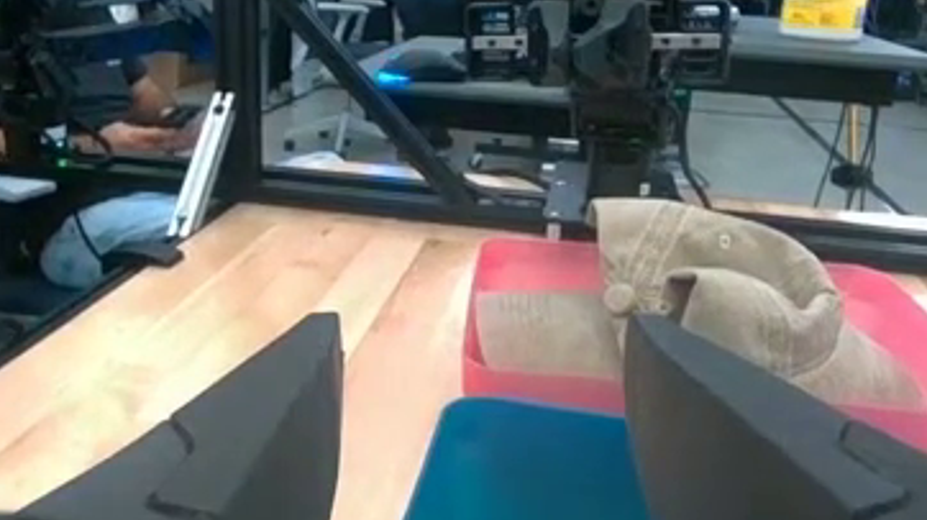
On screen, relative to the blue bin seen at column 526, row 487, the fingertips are higher.
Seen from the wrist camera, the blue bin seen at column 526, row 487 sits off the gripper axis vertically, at 18.9 cm down.
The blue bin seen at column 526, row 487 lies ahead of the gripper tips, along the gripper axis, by 20.3 cm.
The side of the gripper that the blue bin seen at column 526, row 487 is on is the right.
